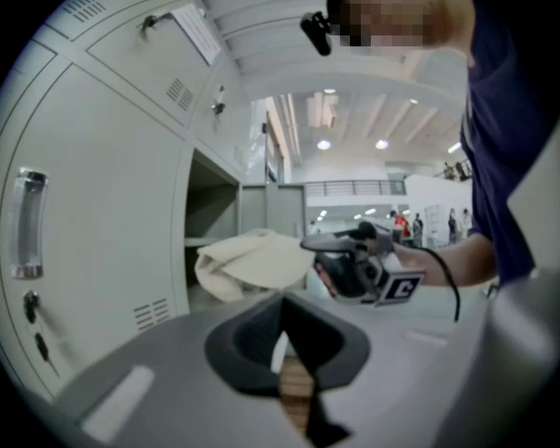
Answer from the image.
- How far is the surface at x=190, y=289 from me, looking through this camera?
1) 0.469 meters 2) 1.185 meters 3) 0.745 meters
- 1) 0.469 meters
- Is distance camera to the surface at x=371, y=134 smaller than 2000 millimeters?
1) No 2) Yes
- 1) No
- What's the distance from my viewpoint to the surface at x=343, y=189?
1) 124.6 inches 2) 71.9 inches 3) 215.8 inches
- 3) 215.8 inches
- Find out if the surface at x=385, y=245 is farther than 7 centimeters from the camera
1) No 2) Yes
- 2) Yes
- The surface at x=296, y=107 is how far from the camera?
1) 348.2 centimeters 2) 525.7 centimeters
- 1) 348.2 centimeters
